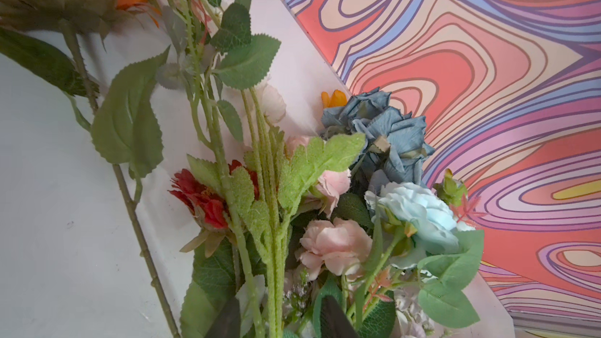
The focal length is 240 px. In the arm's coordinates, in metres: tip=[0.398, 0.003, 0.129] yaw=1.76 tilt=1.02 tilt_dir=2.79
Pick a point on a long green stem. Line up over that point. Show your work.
Long green stem: pixel (66, 27)
Where the gripper would land: (174, 293)
Error right in the image ≈ -0.095 m
Error up in the image ≈ 0.144 m
Image right, in the arm's axes = (cos(yaw), sin(yaw)) = (cos(1.76), sin(1.76)) = (-0.188, 0.982)
Image up, in the arm's axes = (-sin(yaw), cos(yaw)) = (-0.982, -0.188)
Move = error right × image right + error up × image up = -0.095 × (-0.188, 0.982) + 0.144 × (-0.982, -0.188) = (-0.124, -0.120) m
Goal = tip + move = (0.398, 0.003) + (-0.124, -0.120) = (0.274, -0.117) m
Distance to move = √((-0.124)² + (-0.120)²) = 0.173 m
Lined up to begin with (within 0.02 m)? 0.173 ≥ 0.02, so no
